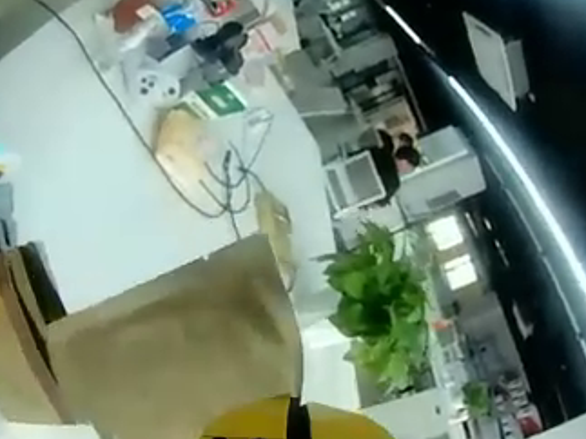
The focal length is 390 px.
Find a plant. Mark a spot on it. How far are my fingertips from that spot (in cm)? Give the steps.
Where the fingertips would meet: pixel (346, 373), depth ≈ 12.8 cm
Plant: pixel (376, 282), depth ≈ 79.9 cm
Forward = object depth - fingertip depth = 79.9 - 12.8 = 67.1 cm
Right of the fingertips ≈ 11.9 cm
Down from the fingertips ≈ 8.3 cm
Distance = √(forward² + right² + down²) = √(67.1² + 11.9² + 8.3²) = 68.7 cm
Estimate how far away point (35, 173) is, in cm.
38.2
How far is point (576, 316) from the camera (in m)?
4.191
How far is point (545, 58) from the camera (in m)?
2.878
